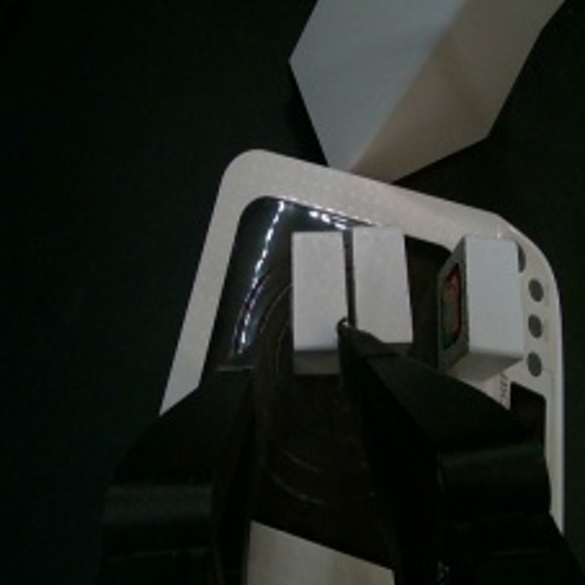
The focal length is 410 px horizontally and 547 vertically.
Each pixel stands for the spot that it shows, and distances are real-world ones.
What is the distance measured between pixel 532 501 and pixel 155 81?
240mm

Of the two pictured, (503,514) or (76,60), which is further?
(76,60)

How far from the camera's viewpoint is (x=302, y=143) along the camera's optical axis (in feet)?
0.752

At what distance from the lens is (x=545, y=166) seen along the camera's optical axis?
9.21 inches

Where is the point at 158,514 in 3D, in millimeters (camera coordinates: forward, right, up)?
(70, -23, -29)

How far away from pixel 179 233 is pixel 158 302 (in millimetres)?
30

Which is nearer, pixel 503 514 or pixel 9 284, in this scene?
pixel 503 514

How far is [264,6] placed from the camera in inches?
9.94

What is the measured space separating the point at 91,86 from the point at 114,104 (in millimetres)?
18

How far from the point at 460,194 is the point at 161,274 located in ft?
0.553

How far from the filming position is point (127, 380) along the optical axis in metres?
0.196

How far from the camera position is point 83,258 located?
210 millimetres

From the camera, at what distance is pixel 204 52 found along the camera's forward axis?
0.243 metres

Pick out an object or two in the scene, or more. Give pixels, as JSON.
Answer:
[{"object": "stove", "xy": [511, 367]}]

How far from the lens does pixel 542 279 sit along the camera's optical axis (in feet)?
0.650

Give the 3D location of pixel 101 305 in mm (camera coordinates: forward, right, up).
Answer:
(205, -96, -5)

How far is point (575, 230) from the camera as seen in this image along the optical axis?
8.79 inches
